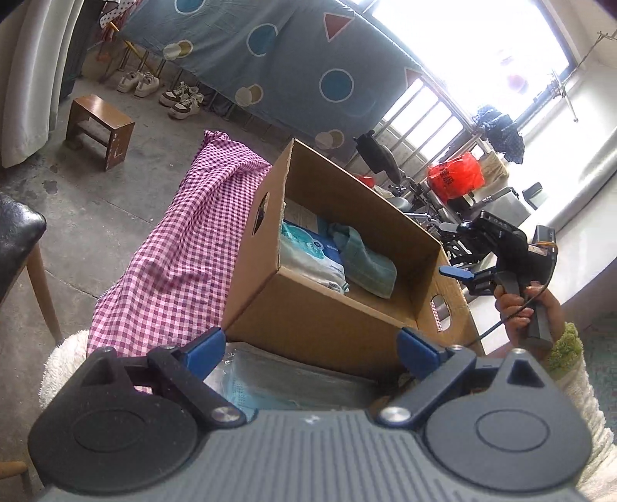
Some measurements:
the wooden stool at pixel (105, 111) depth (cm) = 75
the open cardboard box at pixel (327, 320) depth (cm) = 25
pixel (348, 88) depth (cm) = 148
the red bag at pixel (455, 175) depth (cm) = 138
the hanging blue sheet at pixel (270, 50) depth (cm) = 132
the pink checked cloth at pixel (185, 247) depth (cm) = 31
